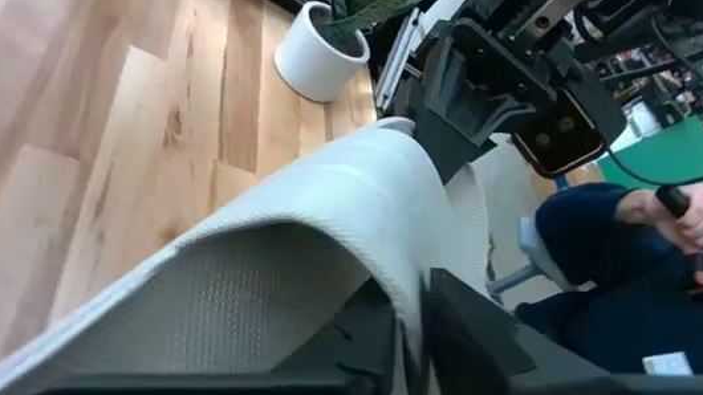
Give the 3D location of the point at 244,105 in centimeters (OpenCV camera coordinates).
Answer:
(-11.4, -9.9, 47.5)

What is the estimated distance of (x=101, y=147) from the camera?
1.152 ft

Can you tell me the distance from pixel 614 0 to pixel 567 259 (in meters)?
0.814

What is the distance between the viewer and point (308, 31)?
49.6 cm

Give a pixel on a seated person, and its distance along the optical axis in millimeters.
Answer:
[642, 239], 806 millimeters

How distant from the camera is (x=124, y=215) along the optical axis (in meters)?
0.334

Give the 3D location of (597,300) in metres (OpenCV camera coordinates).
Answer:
(0.512, 0.214, 0.848)

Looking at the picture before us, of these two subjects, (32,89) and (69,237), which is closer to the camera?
(69,237)

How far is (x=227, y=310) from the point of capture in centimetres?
13.0

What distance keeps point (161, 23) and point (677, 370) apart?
3.033ft

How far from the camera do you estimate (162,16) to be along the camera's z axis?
1.533 ft

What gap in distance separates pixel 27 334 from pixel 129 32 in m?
0.293

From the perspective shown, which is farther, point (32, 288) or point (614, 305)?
point (614, 305)

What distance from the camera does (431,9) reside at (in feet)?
2.138

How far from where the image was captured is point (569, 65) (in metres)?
0.213

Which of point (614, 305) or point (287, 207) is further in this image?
point (614, 305)

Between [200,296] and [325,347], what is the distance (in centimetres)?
7.2

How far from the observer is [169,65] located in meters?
0.439
